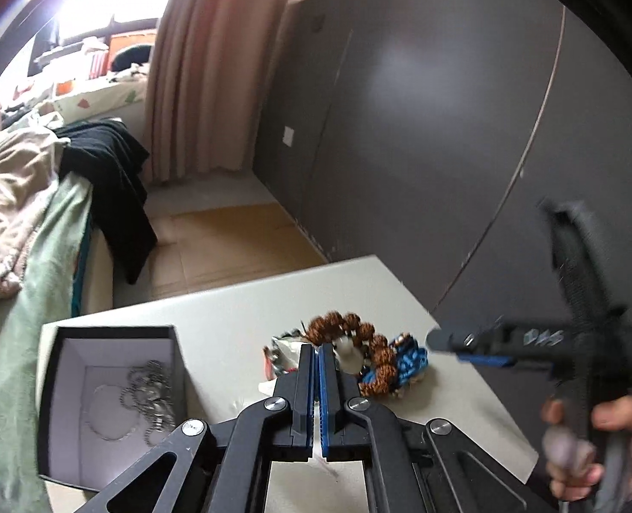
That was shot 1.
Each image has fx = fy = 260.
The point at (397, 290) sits 0.32 m from the camera.
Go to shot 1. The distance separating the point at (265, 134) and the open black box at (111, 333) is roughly 1.49 m.
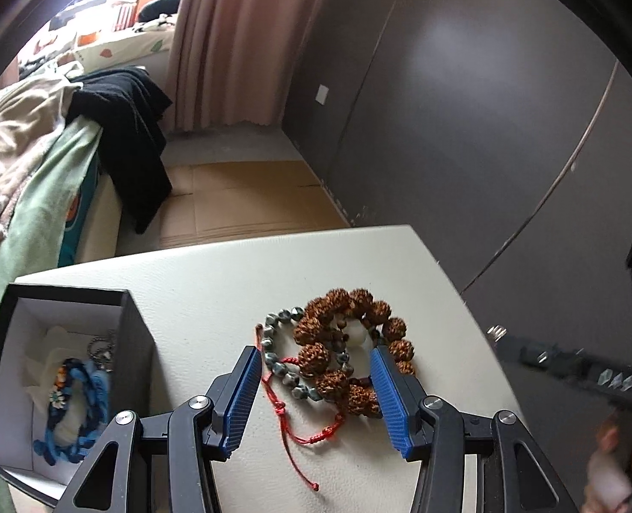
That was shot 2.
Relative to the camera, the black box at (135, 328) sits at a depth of 0.11 m.
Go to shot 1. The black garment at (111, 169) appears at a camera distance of 0.53 m.
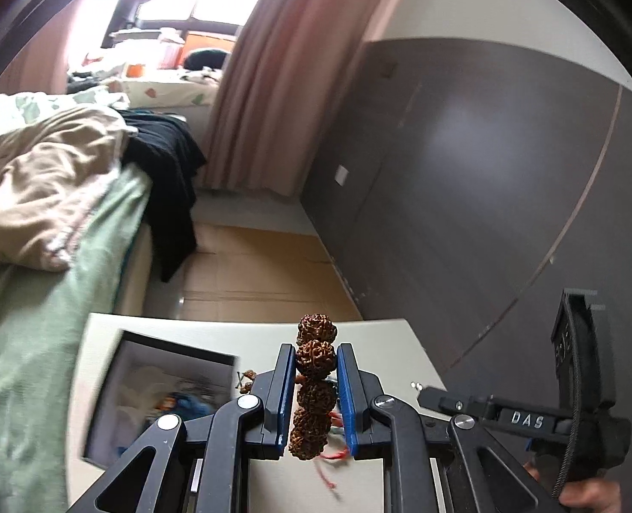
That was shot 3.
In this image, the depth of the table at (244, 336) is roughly 0.28 m.
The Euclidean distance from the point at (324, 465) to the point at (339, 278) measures 1.03 m.
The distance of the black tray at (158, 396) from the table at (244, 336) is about 0.12 m.
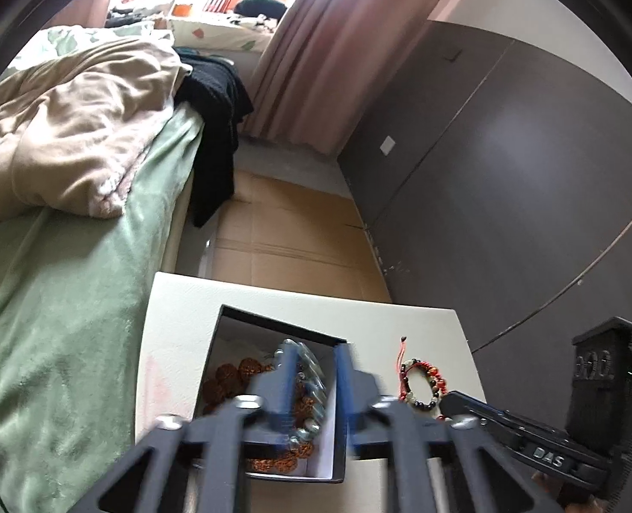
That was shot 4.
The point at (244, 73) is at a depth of 1.11 m.
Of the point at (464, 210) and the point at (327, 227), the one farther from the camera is the point at (327, 227).
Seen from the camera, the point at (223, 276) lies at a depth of 0.78 m.
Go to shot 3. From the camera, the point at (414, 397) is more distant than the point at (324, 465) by 0.09 m.
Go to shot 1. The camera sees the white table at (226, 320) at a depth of 0.24 m.
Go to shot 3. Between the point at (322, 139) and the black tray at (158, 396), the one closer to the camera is the black tray at (158, 396).
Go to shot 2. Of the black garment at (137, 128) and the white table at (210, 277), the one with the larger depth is the black garment.
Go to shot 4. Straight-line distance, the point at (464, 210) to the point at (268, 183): 0.84 m.
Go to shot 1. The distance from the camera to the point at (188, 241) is 0.98 m.
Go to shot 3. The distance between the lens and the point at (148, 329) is 0.23 m.
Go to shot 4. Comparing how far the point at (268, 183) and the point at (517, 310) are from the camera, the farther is the point at (268, 183).
